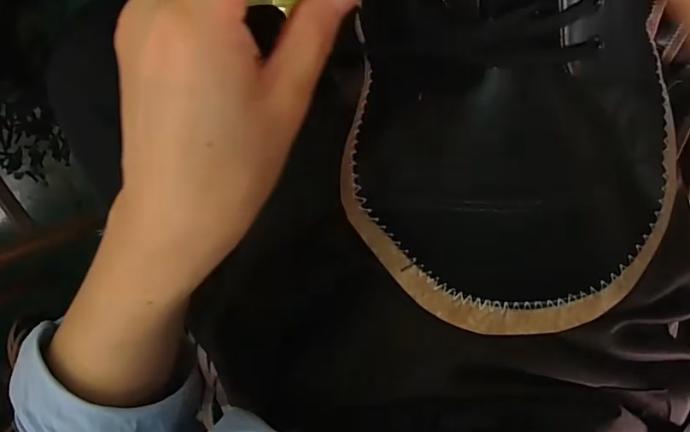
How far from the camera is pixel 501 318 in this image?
0.856ft

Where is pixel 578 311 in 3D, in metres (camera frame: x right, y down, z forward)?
(0.117, 0.049, 0.244)

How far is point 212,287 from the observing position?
35.3 cm

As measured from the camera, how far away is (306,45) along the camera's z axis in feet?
0.518

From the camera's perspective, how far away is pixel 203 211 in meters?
0.153

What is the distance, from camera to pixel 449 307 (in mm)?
270

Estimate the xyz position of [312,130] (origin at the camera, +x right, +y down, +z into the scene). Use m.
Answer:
(-0.020, -0.052, 0.319)

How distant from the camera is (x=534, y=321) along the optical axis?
0.255m

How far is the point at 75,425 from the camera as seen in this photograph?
202 mm

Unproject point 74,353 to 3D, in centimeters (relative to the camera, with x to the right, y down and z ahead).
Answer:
(-12.0, 6.0, 20.5)

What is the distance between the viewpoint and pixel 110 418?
0.669 feet

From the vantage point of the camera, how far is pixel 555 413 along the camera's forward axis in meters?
0.261
